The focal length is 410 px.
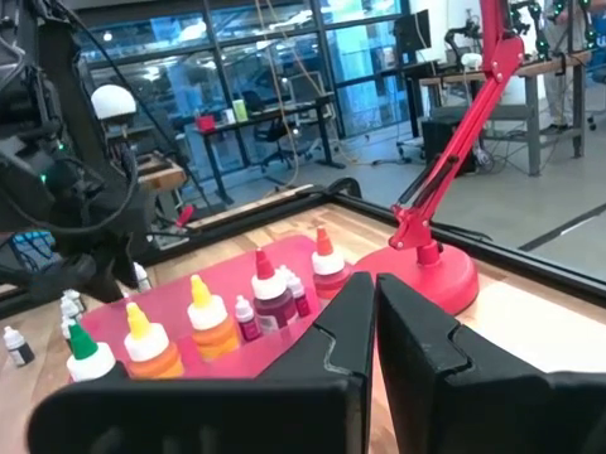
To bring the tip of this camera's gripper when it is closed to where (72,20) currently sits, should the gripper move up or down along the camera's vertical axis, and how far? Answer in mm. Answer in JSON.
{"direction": "up", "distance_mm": 294}

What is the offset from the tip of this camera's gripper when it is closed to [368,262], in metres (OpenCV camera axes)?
(0.058, 0.025, 0.388)

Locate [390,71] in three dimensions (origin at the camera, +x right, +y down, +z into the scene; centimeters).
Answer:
(98.0, -173.4, 449.4)

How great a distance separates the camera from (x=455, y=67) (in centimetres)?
328.2

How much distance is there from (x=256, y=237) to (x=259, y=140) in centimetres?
363.6

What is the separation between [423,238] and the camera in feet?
1.43

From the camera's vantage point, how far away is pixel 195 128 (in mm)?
4005

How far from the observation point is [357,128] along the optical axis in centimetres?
464.6

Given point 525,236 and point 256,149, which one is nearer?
point 525,236

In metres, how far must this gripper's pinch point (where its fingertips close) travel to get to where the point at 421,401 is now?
0.04

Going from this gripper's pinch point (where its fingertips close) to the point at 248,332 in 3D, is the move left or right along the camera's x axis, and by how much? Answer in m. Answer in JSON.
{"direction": "left", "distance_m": 0.077}

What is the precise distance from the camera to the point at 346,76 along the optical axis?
4464 mm

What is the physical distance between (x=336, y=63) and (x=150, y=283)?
13.844 ft

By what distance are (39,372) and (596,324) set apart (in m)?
0.58

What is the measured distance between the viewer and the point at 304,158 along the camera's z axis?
4492mm

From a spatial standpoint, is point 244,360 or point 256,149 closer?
point 244,360

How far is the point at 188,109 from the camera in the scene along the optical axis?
410.2 cm

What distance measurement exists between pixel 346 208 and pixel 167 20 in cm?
388.3

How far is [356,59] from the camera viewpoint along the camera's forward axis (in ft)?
14.61

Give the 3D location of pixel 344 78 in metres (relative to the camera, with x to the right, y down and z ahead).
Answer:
(0.454, -1.618, 4.460)

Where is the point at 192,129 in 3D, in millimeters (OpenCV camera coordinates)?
(-1050, -942, 4071)

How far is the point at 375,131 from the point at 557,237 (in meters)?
2.94

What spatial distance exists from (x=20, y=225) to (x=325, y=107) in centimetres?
410.4

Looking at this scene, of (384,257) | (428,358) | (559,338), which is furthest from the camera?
(384,257)

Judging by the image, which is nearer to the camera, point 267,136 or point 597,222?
point 597,222

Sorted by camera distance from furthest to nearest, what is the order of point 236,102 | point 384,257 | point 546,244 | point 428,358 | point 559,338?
point 236,102
point 546,244
point 384,257
point 559,338
point 428,358

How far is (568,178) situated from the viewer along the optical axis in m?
2.74
